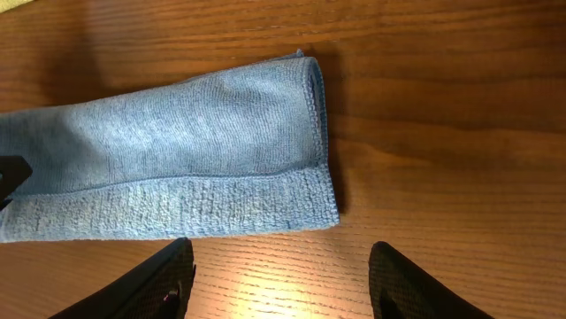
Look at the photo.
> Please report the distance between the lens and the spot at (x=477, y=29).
156 mm or so.
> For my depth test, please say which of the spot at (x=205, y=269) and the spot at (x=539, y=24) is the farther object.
The spot at (x=205, y=269) is further away.
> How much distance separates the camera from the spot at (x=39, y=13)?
272 mm.
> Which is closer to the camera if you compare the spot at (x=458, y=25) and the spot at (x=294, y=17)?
The nearer one is the spot at (x=458, y=25).
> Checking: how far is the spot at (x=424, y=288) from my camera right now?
It's about 63 mm away.
